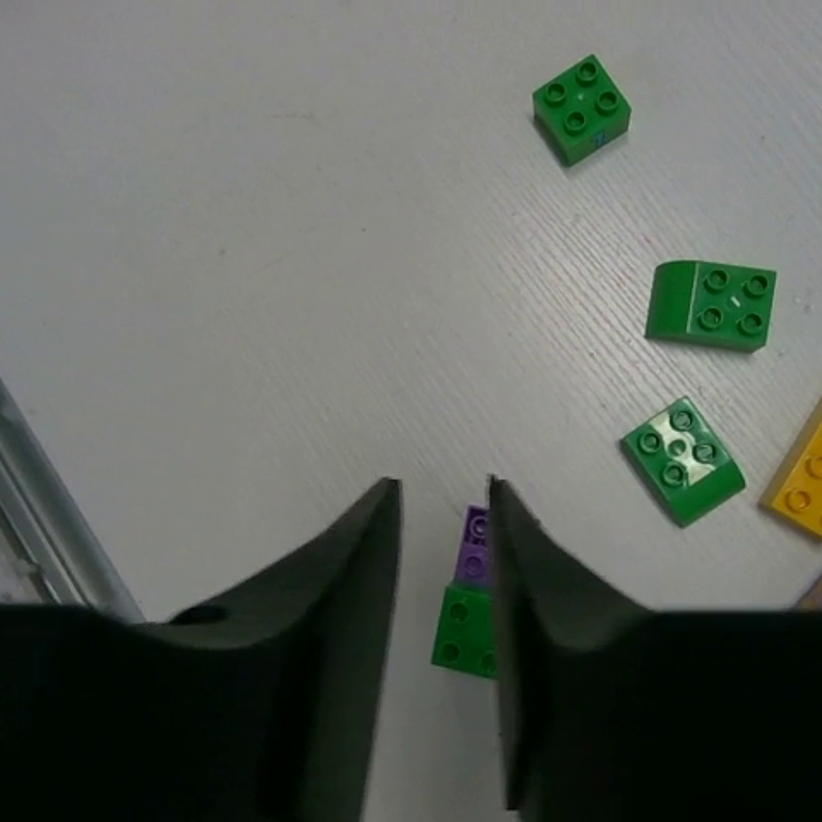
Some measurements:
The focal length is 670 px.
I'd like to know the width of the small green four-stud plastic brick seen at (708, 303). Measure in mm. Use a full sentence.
The small green four-stud plastic brick seen at (708, 303) has a width of 33 mm.
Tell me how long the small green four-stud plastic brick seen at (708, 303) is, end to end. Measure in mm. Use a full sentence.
Measured along its longest side, the small green four-stud plastic brick seen at (708, 303) is about 49 mm.
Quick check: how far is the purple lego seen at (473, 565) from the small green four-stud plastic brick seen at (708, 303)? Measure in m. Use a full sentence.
Measured point to point, the purple lego seen at (473, 565) and the small green four-stud plastic brick seen at (708, 303) are 0.147 m apart.
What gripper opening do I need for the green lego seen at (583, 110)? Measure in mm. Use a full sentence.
The physical width of the green lego seen at (583, 110) comes out to 34 mm.
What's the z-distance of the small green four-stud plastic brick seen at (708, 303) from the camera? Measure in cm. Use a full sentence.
The small green four-stud plastic brick seen at (708, 303) is at a depth of 27.8 cm.
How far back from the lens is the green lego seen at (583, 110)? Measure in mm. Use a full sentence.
Measured from the camera, the green lego seen at (583, 110) is 290 mm away.
